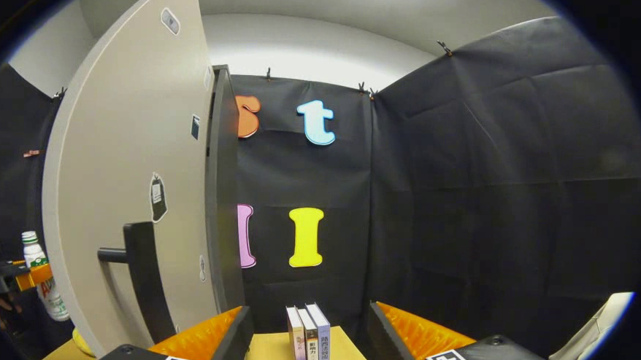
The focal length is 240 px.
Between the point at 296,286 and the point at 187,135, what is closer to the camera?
the point at 187,135

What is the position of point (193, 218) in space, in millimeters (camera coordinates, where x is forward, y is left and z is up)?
(289, 176, -59)

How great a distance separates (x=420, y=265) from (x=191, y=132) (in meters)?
0.842

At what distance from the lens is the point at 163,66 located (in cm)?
16.4

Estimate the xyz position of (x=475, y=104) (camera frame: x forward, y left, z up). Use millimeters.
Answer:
(623, -515, 299)

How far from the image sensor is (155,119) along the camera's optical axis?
0.169m

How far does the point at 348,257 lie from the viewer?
99.2cm

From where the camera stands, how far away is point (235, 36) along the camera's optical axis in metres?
1.097

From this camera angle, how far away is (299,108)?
1.050 m

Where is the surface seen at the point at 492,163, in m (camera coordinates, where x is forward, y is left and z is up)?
(0.565, -0.513, 0.071)

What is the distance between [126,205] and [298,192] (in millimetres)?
858

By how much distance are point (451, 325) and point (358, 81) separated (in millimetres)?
1384

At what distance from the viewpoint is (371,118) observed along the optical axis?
1177 millimetres

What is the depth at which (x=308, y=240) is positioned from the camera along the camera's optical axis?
3.121 feet

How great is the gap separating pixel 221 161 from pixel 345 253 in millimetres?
764

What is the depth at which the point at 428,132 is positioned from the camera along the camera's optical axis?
823 mm

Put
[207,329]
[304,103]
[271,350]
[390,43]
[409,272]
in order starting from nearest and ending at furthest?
1. [207,329]
2. [271,350]
3. [409,272]
4. [304,103]
5. [390,43]

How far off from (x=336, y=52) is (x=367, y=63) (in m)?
0.209

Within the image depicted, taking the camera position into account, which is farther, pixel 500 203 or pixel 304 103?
pixel 304 103

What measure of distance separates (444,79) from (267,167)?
82.8 cm

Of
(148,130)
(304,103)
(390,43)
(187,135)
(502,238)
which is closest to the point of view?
(148,130)

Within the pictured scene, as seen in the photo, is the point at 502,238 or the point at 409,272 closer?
the point at 502,238

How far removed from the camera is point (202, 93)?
33.2 centimetres
